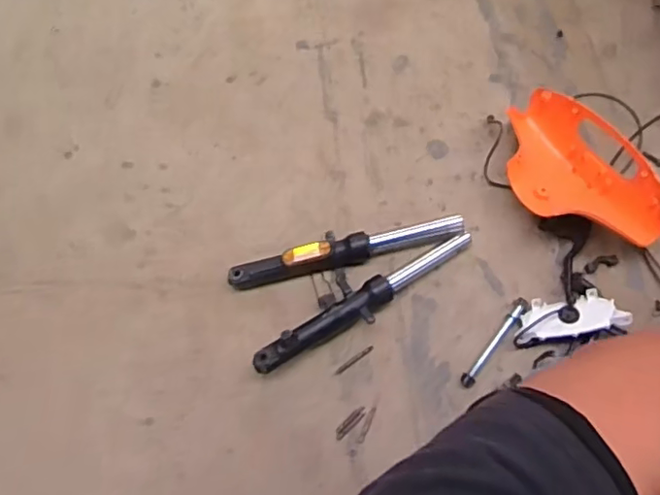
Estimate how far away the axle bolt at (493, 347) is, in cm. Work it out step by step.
Opposite edges: (526, 300), (462, 387)
Physical size ≈ 15.3 cm
Apparent size = √((526 - 462)² + (387 - 300)²) = 108 px
Focal length ≈ 570 px
Distance from the camera = focal length · physical size / apparent size = 570 · 15.3 / 108 = 80.8 cm
